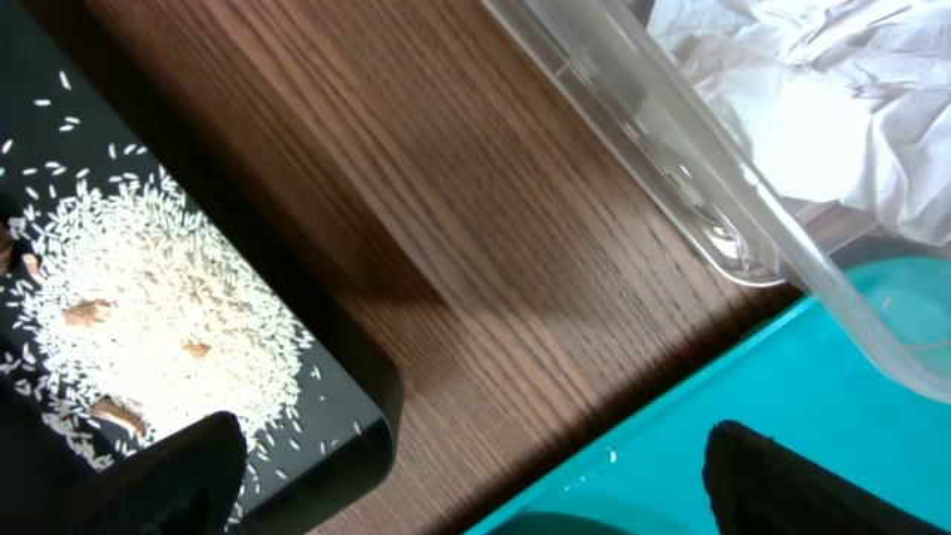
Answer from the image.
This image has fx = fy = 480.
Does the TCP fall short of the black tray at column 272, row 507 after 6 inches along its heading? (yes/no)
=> no
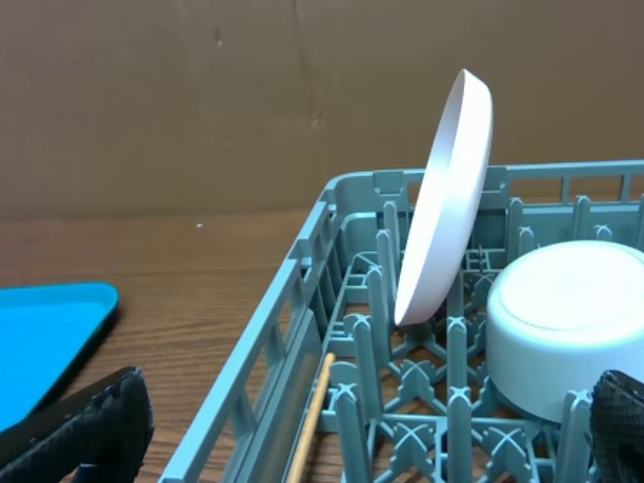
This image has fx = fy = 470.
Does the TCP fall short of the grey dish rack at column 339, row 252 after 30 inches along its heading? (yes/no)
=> no
